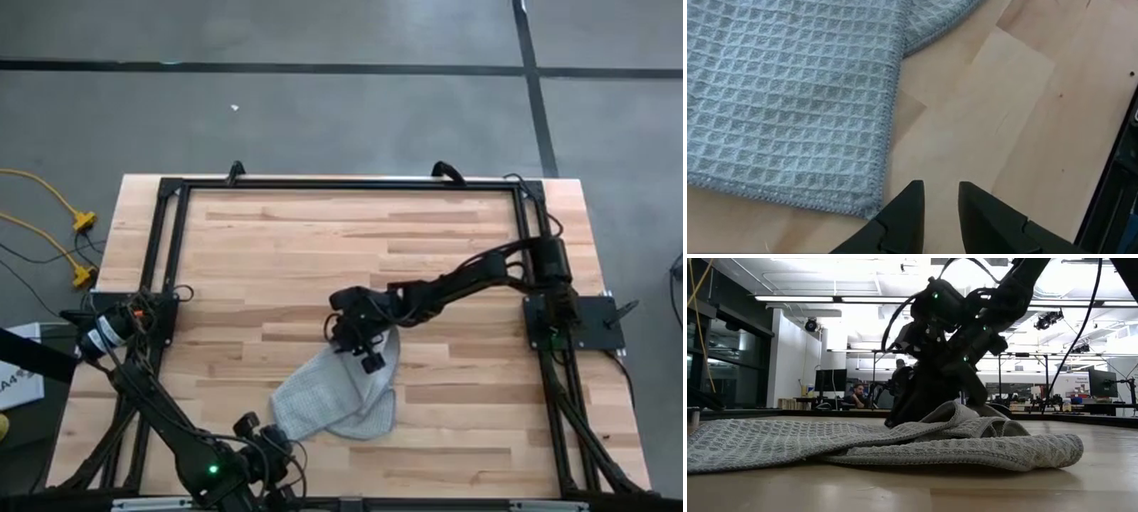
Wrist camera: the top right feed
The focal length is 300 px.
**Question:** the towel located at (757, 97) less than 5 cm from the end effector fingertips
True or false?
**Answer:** false

